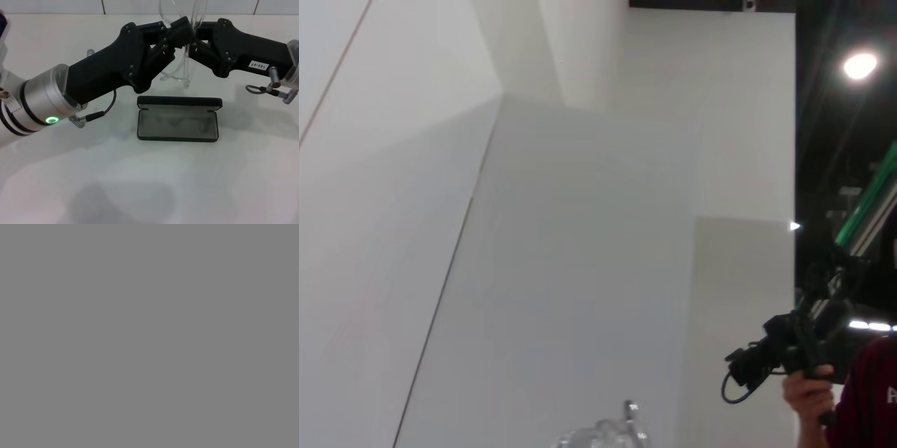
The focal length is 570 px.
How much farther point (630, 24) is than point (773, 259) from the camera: 0.57 metres.
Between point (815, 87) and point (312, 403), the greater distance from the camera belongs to point (815, 87).
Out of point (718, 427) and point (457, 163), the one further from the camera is point (718, 427).
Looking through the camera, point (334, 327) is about 0.64 metres away.
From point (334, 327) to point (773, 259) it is 1.70 metres.
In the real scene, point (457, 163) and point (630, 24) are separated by 1.94 metres, point to point.
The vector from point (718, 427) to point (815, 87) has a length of 3.27 metres.
